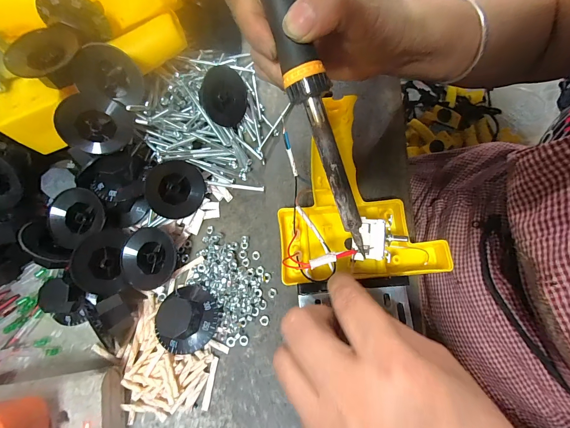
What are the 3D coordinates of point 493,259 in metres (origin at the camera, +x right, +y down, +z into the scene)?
(0.222, 0.048, 0.305)

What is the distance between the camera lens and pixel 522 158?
0.22m

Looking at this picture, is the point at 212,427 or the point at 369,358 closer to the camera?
the point at 369,358

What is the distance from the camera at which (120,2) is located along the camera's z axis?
0.23 m

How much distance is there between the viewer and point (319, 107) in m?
0.17

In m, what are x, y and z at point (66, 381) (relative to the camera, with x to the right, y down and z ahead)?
(-0.152, 0.116, 0.198)

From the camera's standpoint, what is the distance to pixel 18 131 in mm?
227

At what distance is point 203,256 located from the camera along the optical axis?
0.24 meters

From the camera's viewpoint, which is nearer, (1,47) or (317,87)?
(317,87)

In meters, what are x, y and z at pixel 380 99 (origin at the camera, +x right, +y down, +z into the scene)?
(0.096, -0.114, 0.286)

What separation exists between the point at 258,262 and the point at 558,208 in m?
0.22

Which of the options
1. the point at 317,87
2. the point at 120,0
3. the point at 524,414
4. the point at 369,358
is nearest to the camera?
the point at 369,358

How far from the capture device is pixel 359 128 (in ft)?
0.93

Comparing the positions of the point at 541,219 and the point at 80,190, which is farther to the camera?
the point at 80,190

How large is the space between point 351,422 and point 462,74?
0.29 meters

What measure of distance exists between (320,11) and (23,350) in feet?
1.05

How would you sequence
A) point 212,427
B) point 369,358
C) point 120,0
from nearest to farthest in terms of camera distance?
point 369,358, point 212,427, point 120,0

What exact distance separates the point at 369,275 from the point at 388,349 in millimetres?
103

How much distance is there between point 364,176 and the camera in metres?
0.27

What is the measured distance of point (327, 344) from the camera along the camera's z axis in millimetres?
129

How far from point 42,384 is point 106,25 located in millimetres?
277

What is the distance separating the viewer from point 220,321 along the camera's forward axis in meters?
0.23

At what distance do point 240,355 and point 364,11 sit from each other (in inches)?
9.52
